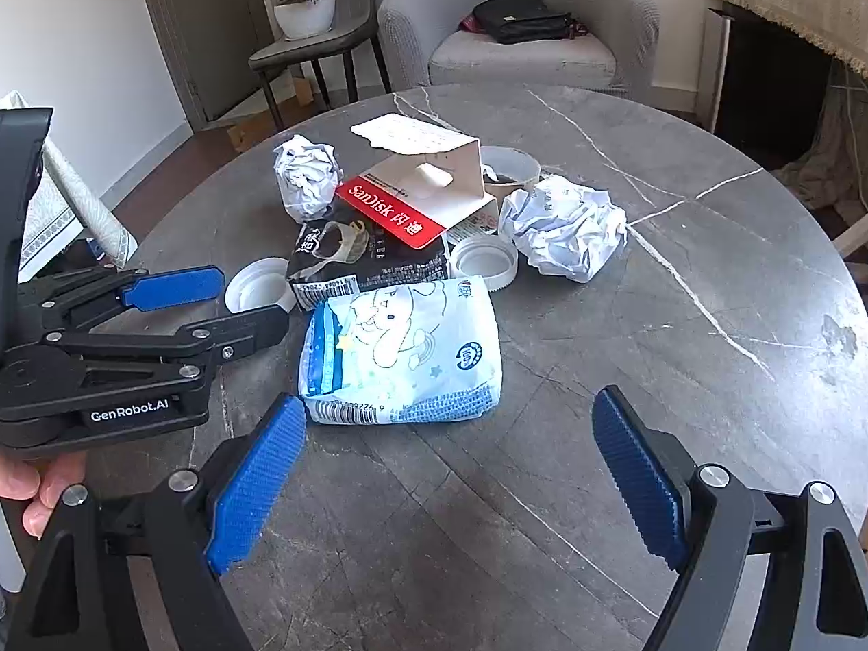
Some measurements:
I'm about to grab the white paper at <568, 227>. How wide is it, in millimetres? Leave out the unit.
=> 46
Quick one: the white lid at <480, 255> or the white paper at <568, 227>, which is farther out from the camera?
=> white lid
